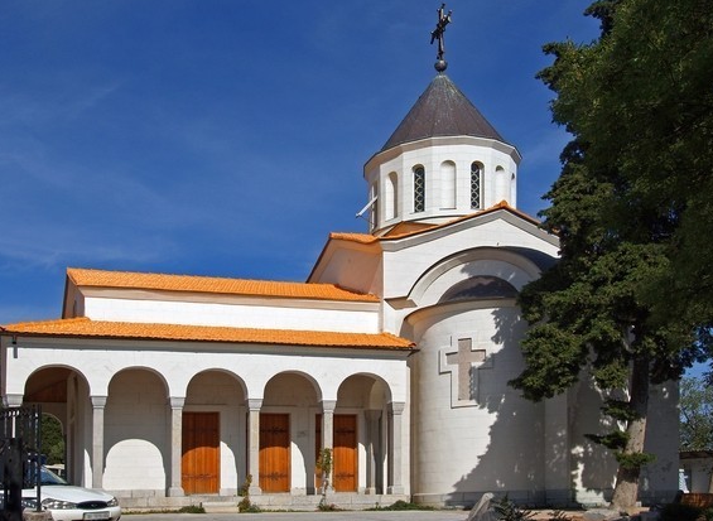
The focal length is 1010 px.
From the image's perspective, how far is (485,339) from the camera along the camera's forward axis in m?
27.5

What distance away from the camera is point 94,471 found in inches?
992

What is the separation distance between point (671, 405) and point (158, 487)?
14493 mm

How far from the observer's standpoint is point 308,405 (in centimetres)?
2933

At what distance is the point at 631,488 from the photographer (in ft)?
74.6

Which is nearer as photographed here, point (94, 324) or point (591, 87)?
point (591, 87)

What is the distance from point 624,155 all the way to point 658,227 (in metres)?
12.0

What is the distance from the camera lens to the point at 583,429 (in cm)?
2754

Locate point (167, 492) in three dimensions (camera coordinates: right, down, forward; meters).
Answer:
(-4.88, 5.98, 26.02)

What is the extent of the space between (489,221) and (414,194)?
283 centimetres

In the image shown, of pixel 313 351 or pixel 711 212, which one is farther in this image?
pixel 313 351

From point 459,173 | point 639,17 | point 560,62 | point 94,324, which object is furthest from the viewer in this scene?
point 459,173

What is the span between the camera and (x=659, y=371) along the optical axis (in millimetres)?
23611

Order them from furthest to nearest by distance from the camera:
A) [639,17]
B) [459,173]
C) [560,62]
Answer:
[459,173]
[560,62]
[639,17]

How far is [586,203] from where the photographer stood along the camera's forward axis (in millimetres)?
23155

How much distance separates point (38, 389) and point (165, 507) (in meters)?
8.30

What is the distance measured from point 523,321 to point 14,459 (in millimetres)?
18686

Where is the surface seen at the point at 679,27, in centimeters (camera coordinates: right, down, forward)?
(302, -219, 946)

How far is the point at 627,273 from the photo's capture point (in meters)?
22.2

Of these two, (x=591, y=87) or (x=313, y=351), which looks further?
(x=313, y=351)

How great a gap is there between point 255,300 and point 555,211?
9.92 metres

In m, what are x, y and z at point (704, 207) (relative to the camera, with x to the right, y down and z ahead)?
(3.58, -0.55, 10.41)

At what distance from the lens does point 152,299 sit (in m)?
28.6
